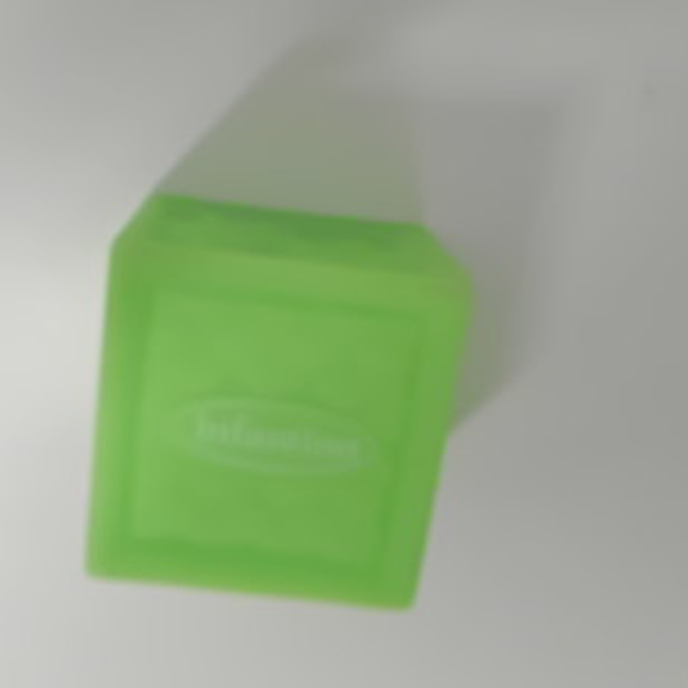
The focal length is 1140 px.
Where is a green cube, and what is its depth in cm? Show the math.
Location: (282, 365)
Edges: (102, 381), (451, 420)
Size in pixels = sqrt((451 - 102)^2 + (420 - 381)^2) = 351 px
True size: about 5.3 cm
Depth = focal length * true size / size in pixels = 1140 * 5.3 / 351 = 17.2 cm
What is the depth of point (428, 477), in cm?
17.7
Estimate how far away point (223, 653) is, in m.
0.241
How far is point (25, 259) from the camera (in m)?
0.217
